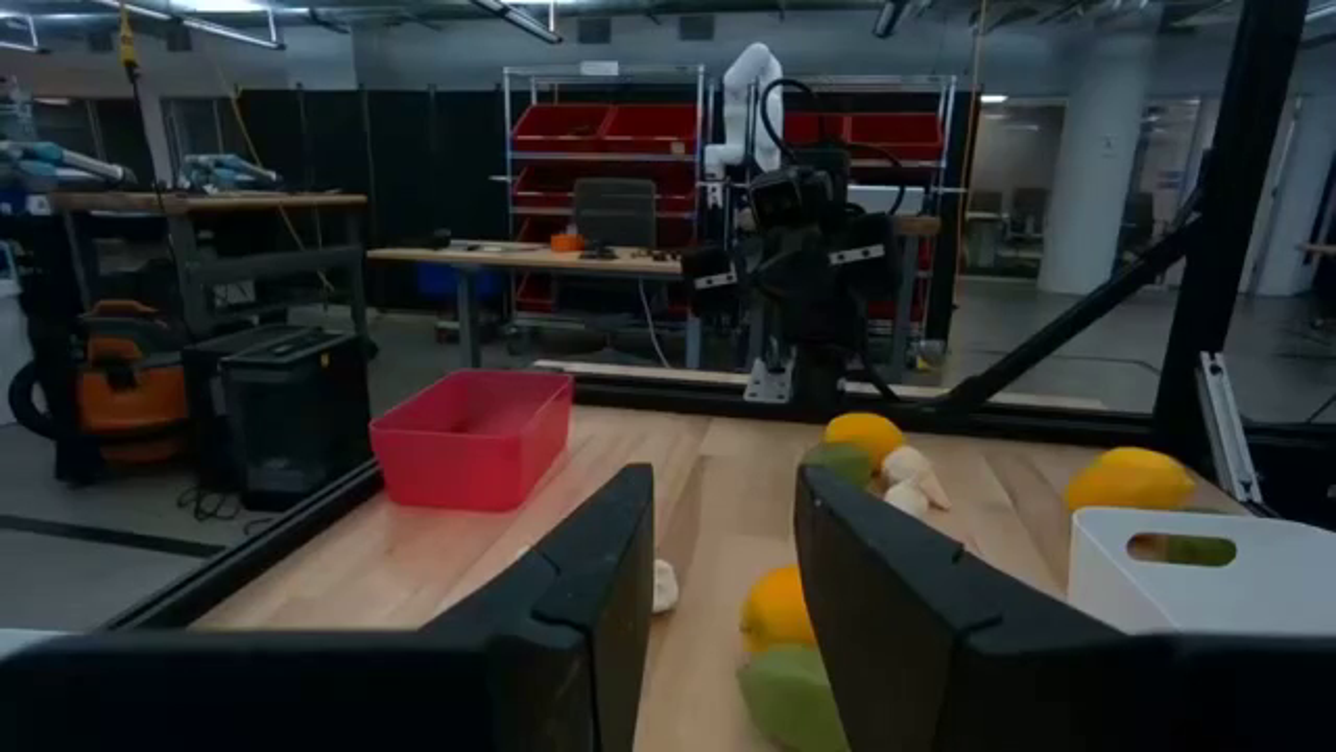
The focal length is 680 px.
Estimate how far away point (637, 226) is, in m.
3.522
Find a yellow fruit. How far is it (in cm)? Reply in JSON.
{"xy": [1138, 479], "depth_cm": 53.0}
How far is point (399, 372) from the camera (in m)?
3.787
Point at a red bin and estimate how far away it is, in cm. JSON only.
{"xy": [470, 439], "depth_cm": 51.5}
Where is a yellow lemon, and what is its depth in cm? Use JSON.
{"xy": [861, 429], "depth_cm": 60.8}
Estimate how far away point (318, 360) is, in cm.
229.4
